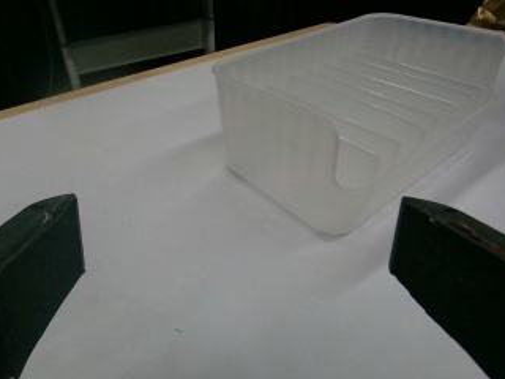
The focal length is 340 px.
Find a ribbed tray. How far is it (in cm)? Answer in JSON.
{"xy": [360, 111], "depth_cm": 28.8}
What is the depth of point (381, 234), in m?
0.25
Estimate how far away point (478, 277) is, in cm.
6.6
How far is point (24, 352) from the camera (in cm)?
6.9
